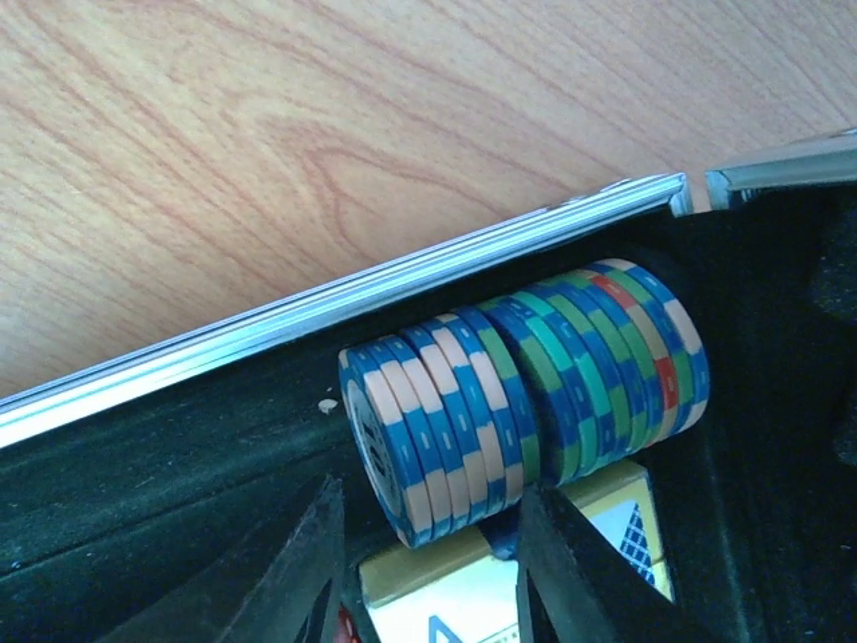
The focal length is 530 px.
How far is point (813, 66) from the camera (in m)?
0.142
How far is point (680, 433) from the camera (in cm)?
10.7
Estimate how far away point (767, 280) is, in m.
0.094
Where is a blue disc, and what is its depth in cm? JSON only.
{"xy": [430, 354], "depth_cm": 9.1}
